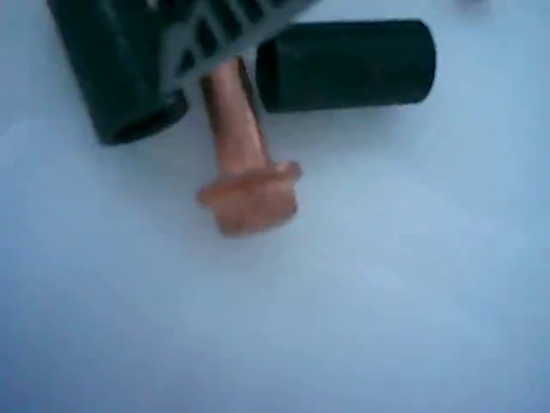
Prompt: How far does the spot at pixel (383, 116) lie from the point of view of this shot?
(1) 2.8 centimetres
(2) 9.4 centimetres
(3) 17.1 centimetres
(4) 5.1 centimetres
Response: (3)

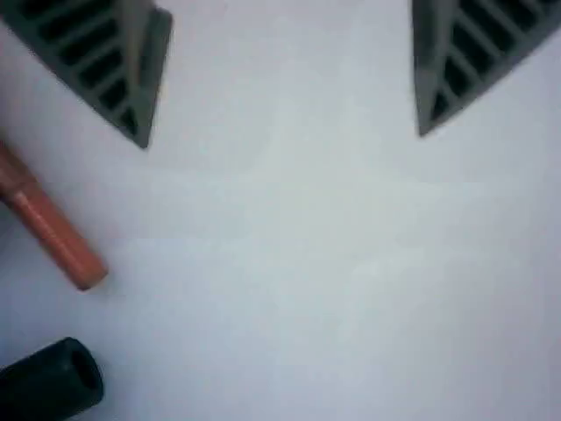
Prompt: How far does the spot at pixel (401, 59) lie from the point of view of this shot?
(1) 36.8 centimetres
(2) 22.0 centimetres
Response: (2)

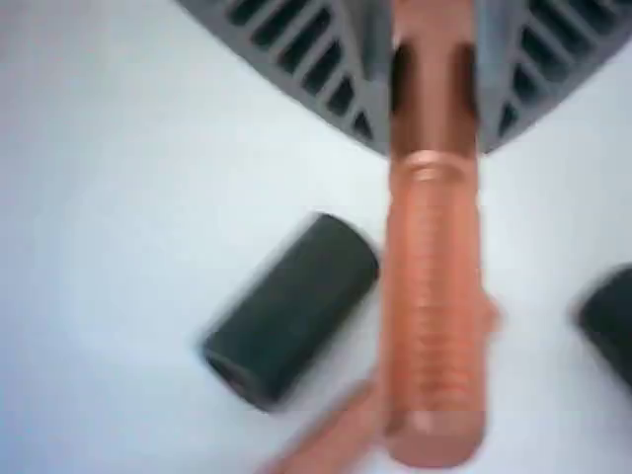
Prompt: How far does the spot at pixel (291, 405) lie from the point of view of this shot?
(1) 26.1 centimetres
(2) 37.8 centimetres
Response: (1)

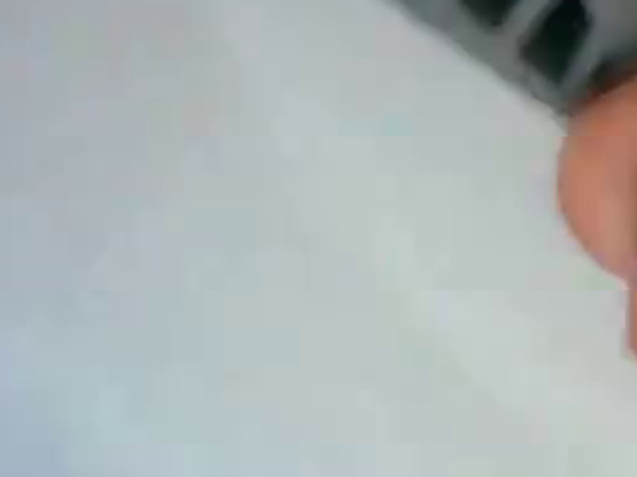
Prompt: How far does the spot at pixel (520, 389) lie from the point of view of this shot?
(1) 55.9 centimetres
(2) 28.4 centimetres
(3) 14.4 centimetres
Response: (3)

